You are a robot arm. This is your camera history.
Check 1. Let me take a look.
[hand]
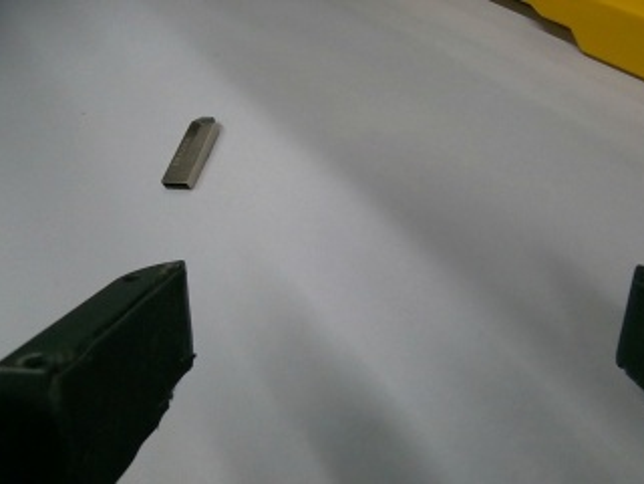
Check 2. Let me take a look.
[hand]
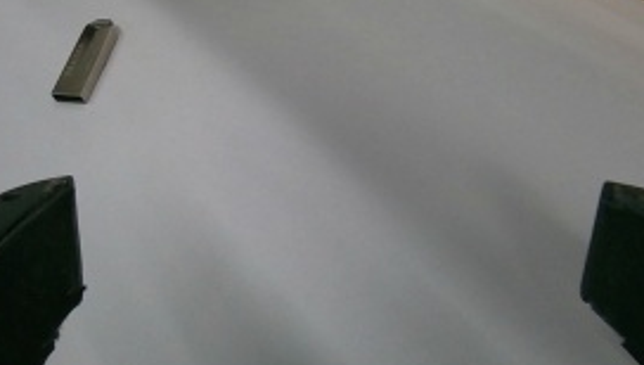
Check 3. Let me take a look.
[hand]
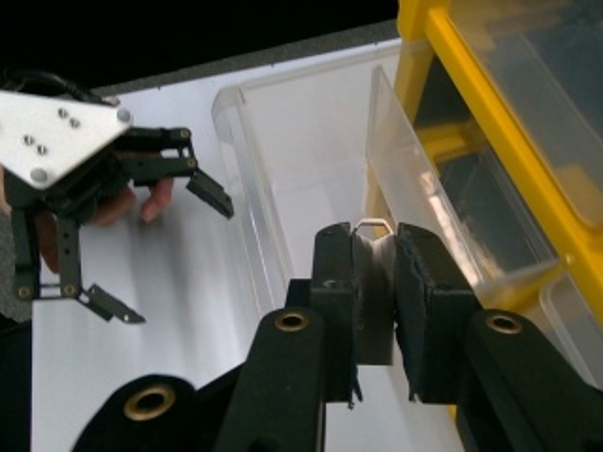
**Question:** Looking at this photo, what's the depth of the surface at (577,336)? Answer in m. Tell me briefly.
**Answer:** Around 0.131 m.

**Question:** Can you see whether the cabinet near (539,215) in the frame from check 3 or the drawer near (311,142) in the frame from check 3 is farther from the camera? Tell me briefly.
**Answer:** The drawer is further.

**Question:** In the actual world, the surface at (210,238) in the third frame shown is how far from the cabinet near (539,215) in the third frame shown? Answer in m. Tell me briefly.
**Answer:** About 0.288 m.

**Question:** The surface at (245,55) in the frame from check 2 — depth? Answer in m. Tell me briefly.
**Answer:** Close to 0.180 m.

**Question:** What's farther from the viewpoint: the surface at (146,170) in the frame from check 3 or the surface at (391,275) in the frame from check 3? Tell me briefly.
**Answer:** The surface at (146,170) in the frame from check 3 is deeper.

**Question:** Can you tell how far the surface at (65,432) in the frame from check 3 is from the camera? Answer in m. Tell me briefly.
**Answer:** That's 0.310 m.

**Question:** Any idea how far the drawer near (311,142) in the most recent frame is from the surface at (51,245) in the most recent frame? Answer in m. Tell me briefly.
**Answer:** Close to 0.184 m.

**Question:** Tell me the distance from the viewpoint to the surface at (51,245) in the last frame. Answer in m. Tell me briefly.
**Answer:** About 0.278 m from the camera.

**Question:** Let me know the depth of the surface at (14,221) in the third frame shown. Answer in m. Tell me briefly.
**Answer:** That's 0.253 m.

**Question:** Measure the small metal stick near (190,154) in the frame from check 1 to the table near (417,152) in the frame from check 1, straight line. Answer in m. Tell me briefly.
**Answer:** I get 0.094 m.

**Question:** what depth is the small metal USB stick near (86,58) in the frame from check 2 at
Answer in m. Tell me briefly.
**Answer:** 0.180 m or so.

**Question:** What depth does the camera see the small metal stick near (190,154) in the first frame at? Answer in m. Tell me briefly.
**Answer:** It's roughly 0.188 m from the lens.

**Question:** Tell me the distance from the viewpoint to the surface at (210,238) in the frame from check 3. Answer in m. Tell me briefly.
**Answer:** Depth: 0.372 m.

